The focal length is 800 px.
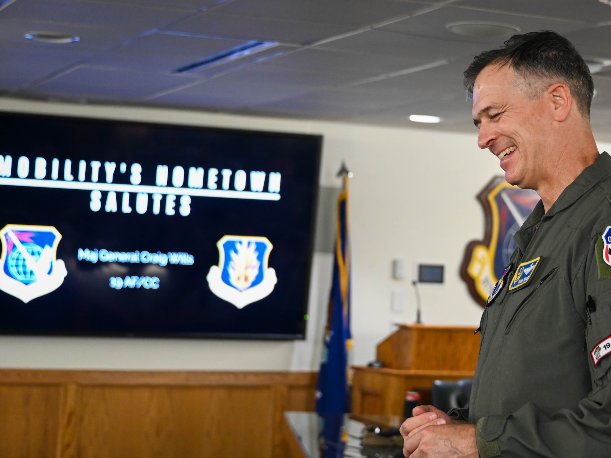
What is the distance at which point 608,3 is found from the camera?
2.66 metres

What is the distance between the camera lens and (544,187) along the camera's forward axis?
132cm

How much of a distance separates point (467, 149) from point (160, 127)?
2.38m

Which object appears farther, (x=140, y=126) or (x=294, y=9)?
(x=140, y=126)

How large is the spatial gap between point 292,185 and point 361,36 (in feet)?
7.71

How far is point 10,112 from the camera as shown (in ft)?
16.8

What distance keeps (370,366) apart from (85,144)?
2.43 metres

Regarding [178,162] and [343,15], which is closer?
[343,15]

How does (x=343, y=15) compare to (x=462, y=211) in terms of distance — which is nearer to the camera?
(x=343, y=15)

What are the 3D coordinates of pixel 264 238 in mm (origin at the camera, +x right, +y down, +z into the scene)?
(-281, 64, 5560)

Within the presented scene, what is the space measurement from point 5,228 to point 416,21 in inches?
128

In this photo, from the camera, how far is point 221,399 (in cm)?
569

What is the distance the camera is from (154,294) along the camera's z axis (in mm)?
5416

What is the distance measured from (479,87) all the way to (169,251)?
425 centimetres

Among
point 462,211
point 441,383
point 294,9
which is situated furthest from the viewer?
point 462,211

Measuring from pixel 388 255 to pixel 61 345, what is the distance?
7.96 feet

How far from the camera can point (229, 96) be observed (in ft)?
16.3

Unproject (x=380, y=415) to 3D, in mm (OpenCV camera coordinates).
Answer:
(428, 1062, 4544)

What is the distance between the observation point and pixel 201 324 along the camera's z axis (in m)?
5.51

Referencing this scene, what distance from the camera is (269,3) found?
289 cm

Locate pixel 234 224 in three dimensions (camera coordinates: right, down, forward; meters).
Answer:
(-0.49, -0.03, 5.51)

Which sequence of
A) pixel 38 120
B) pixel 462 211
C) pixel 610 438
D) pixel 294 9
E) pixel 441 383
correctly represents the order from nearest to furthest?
pixel 610 438 < pixel 294 9 < pixel 441 383 < pixel 38 120 < pixel 462 211

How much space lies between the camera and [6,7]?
3.07 metres
